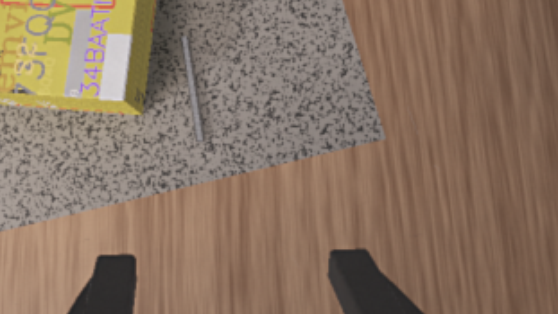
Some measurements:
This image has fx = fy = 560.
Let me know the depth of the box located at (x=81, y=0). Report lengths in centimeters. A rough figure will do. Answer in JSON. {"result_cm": 26}
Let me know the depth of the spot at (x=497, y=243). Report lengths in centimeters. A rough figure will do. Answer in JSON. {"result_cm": 28}
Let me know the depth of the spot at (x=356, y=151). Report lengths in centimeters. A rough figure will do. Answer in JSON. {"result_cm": 29}
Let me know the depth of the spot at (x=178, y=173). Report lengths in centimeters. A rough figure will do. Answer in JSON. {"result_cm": 29}
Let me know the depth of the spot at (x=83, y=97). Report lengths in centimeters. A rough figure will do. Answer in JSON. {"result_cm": 25}
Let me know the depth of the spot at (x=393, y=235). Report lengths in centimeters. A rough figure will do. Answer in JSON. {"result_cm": 28}
